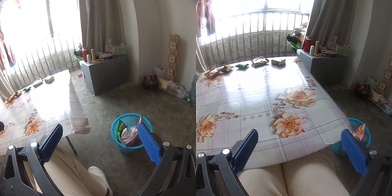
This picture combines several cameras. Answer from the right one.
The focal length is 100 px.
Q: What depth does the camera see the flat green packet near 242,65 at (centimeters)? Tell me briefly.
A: In this image, the depth of the flat green packet near 242,65 is roughly 53.4 cm.
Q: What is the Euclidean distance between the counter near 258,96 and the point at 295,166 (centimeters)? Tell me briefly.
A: distance from the counter near 258,96 to the point at 295,166 is roughly 26.1 cm
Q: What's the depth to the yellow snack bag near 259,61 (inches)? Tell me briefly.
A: The yellow snack bag near 259,61 lies at roughly 22.5 in from the camera.
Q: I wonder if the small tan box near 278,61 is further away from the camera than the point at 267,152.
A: yes
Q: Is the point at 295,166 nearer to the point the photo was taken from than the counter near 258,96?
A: yes
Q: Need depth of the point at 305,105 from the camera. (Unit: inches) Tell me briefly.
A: The camera sees the point at 305,105 at a depth of 13.3 in.
